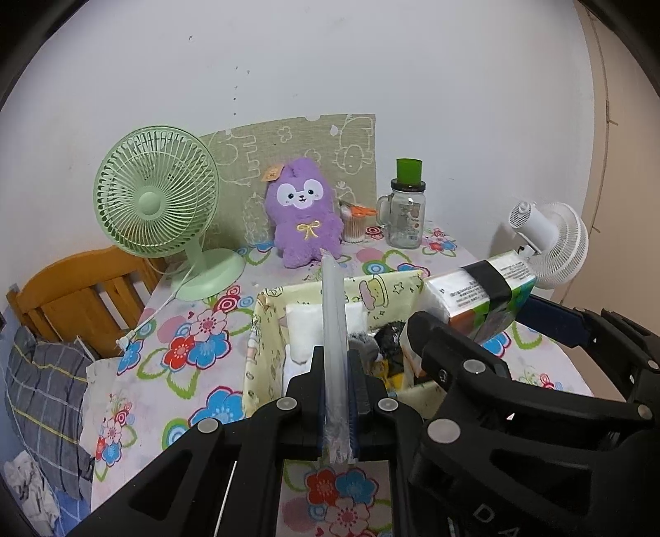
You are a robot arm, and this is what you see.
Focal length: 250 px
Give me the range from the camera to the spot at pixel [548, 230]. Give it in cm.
52.6 centimetres

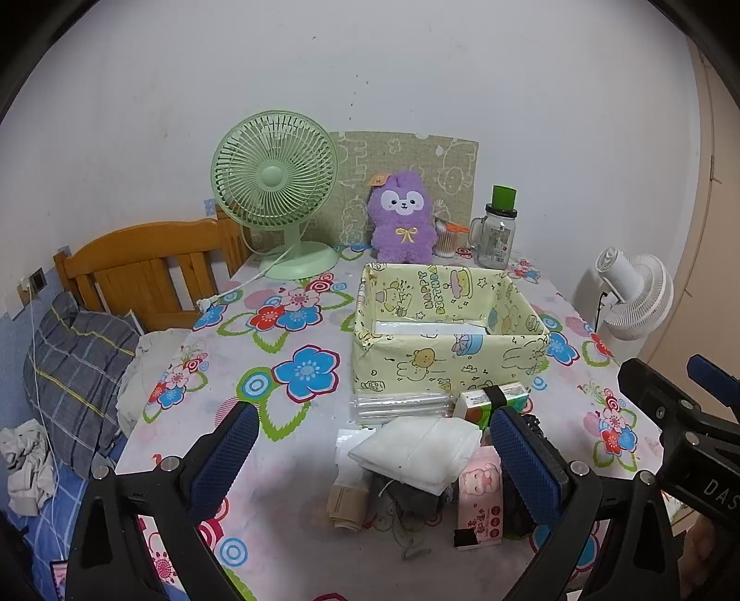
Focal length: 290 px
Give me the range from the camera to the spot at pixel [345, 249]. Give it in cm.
67.5 centimetres

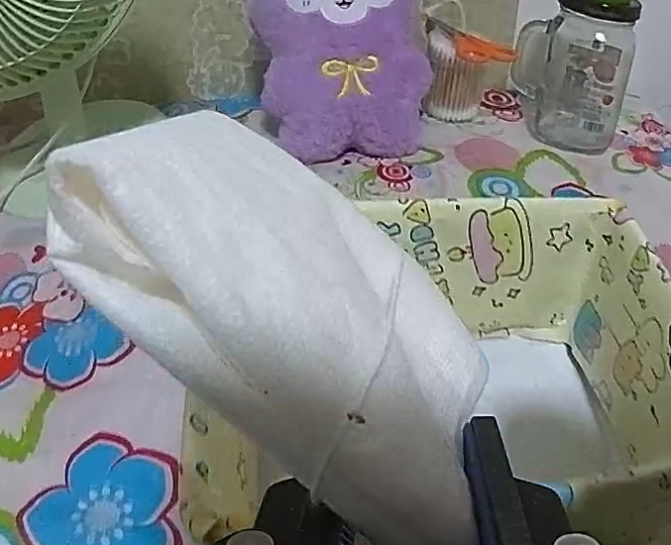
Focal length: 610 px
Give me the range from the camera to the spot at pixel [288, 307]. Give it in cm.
8.4 centimetres

